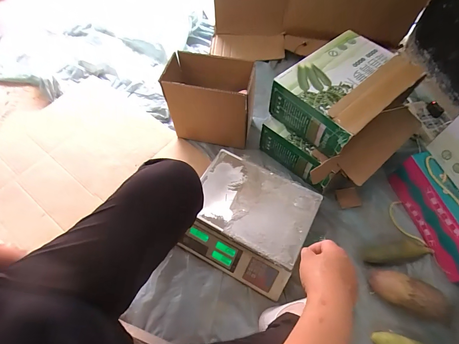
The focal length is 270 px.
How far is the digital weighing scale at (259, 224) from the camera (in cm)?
77.1
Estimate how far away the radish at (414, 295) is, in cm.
66.5
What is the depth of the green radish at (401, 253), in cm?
74.7
